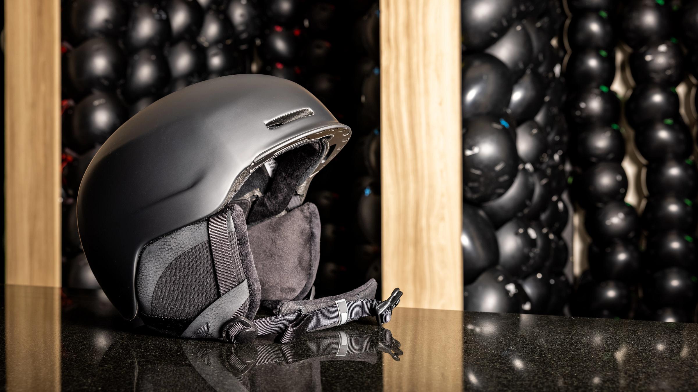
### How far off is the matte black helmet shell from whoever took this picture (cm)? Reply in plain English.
The matte black helmet shell has a depth from the camera of 69.2 centimetres.

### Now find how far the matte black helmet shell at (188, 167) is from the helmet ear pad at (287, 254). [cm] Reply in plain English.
Going straight from the helmet ear pad at (287, 254) to the matte black helmet shell at (188, 167) covers 22.1 centimetres.

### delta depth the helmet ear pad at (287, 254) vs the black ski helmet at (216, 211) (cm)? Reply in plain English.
From the viewpoint, the helmet ear pad at (287, 254) is farther than the black ski helmet at (216, 211) by approximately 18.2 centimetres.

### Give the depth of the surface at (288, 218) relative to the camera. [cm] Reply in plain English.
The camera sees the surface at (288, 218) at a depth of 88.6 centimetres.

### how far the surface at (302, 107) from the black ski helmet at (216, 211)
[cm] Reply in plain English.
The direct distance between the surface at (302, 107) and the black ski helmet at (216, 211) works out to 13.9 centimetres.

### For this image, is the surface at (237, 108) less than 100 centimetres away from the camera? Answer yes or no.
Yes.

